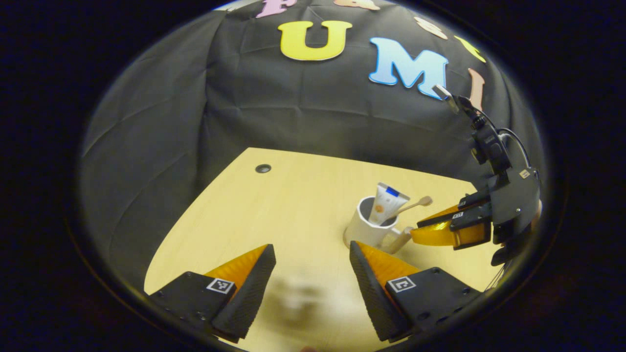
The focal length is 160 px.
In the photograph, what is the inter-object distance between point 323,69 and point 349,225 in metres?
0.722

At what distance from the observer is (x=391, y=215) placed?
23.5 cm

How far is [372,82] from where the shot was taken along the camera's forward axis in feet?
1.784

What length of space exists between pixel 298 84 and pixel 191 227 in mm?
770

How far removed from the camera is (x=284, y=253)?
30.7 cm

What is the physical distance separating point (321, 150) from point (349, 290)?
723 millimetres

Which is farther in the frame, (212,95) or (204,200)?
(212,95)

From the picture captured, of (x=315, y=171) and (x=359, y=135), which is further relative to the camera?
(x=359, y=135)

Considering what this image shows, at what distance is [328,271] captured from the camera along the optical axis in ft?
0.910

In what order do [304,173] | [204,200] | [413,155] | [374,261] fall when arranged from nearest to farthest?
[374,261] → [204,200] → [304,173] → [413,155]

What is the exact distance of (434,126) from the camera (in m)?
0.570

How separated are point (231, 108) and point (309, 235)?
856 mm

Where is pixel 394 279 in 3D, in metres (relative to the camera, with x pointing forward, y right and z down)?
(0.068, 0.052, 0.074)

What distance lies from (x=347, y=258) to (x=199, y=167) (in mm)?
1027

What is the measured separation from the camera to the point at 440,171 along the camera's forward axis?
706 millimetres

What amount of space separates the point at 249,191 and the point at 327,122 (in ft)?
1.687

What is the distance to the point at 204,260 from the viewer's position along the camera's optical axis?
0.245m

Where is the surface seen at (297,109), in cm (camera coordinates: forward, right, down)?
(69.4, -7.9, -37.9)

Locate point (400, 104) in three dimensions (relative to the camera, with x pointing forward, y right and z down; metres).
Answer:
(0.571, 0.412, -0.389)

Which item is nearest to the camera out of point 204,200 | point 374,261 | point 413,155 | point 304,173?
point 374,261

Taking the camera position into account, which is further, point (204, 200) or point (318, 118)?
point (318, 118)

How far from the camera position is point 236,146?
34.71 inches

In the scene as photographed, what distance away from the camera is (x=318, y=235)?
0.357m
